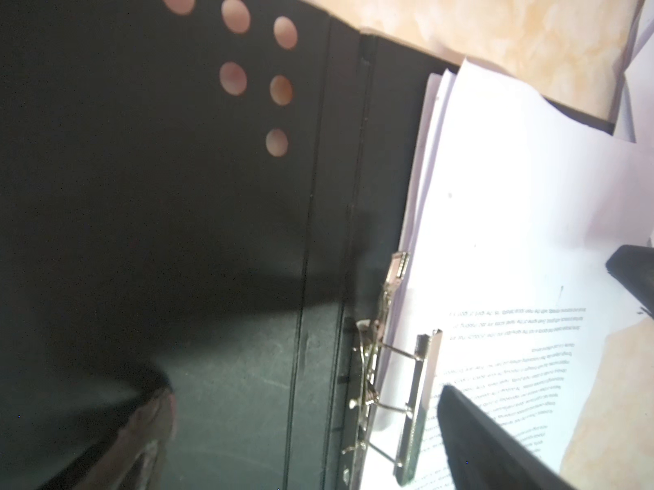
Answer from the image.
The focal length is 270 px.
For the spot at pixel (360,82) and the spot at pixel (622,347), which is farther from the camera? Reply in plain English.

It would be the spot at pixel (622,347).

Give the 3D distance separating the spot at pixel (622,347) and the spot at pixel (360,82). Give it in inches. Reply in plain English.

Straight line: 13.3 in.

What's the camera's distance to the spot at pixel (452,462) in inches? Reply in plain English.

Estimated at 3.5 in.

Taking the spot at pixel (233,241) as the reference, how far behind it is the spot at pixel (367,321) in depth in inches? Reply in plain English.

The spot at pixel (367,321) sits 1.3 in further back.

The spot at pixel (327,428) or the spot at pixel (24,404): which one is farther away from the camera? Reply in plain English.

The farther one is the spot at pixel (327,428).

how far the spot at pixel (452,462) from the spot at pixel (24,404)
Give it in inches. Reply in plain English.

Straight line: 4.9 in.

